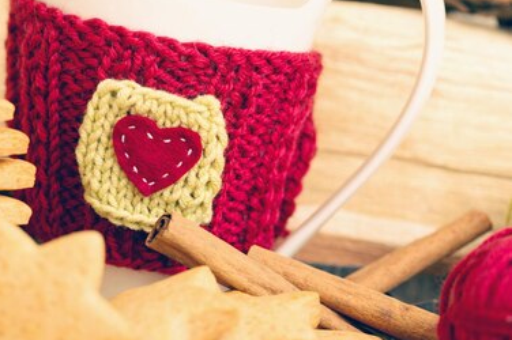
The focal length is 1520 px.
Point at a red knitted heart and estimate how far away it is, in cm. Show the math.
Location: (154, 153)
Edges: (113, 142), (196, 162)
Size in the image = √((196 − 113)² + (162 − 142)²) = 85 px
Physical size ≈ 2.5 cm
Depth = focal length × physical size ÷ size in the image = 1520 × 2.5 ÷ 85 = 44.7 cm
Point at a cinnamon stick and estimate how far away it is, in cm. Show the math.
Location: (225, 263)
Edges: (154, 227), (358, 331)
Size in the image = √((358 − 154)² + (331 − 227)²) = 229 px
Physical size ≈ 6.7 cm
Depth = focal length × physical size ÷ size in the image = 1520 × 6.7 ÷ 229 = 44.5 cm
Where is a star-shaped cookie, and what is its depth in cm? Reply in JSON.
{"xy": [27, 312], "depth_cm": 38.7}
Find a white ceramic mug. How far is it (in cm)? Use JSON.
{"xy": [229, 10], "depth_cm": 44.0}
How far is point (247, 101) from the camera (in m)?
0.448
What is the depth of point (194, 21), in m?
0.440
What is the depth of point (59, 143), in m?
0.463
